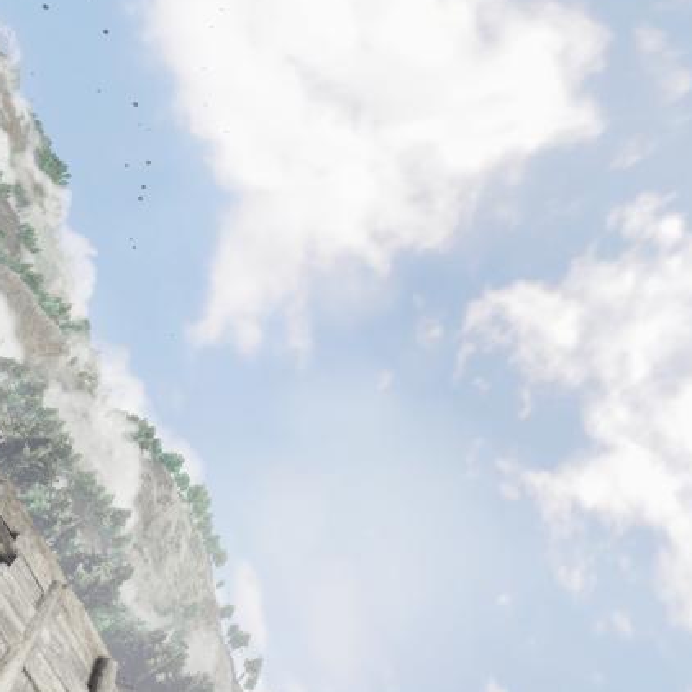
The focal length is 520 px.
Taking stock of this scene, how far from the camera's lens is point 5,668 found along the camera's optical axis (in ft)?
28.1

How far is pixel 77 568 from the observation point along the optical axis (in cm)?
6394

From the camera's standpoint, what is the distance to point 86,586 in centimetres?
6492

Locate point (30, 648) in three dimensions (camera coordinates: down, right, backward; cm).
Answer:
(537, -562, -935)

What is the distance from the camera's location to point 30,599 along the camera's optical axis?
33.7ft

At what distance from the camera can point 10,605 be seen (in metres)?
9.57

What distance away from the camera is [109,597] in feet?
212

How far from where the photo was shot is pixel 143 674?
75.2 meters

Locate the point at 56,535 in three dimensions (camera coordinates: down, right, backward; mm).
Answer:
(27827, -42622, -77302)

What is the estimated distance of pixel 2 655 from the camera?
28.8ft

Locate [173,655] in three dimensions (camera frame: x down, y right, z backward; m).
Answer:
(46.14, -25.94, -78.64)

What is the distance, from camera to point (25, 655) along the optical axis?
29.9ft
